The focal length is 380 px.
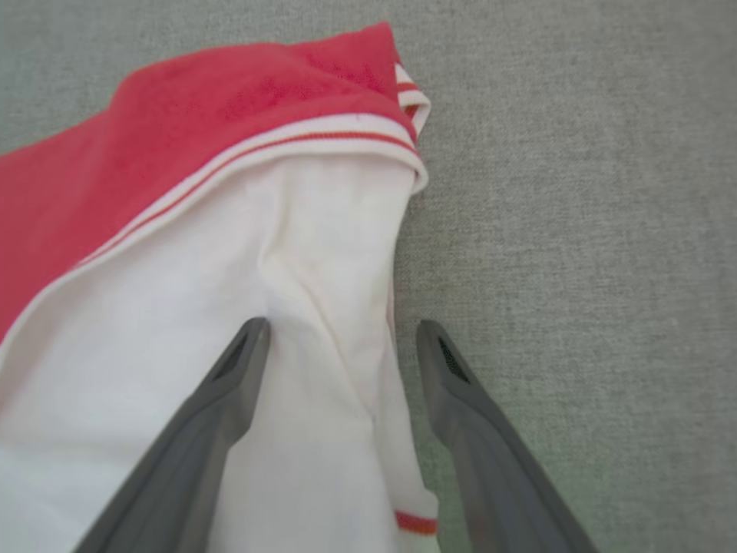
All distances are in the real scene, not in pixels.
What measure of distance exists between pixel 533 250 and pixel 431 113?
56 millimetres

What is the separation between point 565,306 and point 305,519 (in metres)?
0.09

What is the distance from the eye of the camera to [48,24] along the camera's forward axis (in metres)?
0.16

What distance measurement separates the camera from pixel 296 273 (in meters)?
0.10

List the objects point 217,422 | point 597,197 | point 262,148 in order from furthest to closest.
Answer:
point 597,197 > point 262,148 > point 217,422

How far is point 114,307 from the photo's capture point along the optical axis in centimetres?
10.4

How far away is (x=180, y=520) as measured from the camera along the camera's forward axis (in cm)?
5.5

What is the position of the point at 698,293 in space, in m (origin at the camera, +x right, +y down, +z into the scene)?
(0.094, 0.005, 0.111)

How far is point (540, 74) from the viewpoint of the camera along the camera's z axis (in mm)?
130

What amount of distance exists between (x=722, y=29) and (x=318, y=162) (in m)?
0.15

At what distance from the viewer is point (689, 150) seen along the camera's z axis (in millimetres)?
121

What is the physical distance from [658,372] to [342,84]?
0.388 feet

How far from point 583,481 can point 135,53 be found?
0.21 metres

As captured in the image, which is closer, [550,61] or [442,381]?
[442,381]

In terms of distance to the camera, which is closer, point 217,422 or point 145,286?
point 217,422

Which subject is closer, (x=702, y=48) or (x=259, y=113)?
(x=259, y=113)

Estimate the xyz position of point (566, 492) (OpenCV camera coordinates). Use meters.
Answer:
(0.053, 0.058, 0.104)

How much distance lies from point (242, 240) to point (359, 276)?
0.110 ft

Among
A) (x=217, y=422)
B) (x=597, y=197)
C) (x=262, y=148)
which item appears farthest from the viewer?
(x=597, y=197)

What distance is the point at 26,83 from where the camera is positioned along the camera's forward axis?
0.15 m

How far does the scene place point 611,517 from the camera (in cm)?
10.2

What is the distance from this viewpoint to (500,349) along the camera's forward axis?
11.1 centimetres

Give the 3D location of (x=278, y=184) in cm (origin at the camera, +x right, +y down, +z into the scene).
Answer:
(-2.4, -2.4, 9.9)
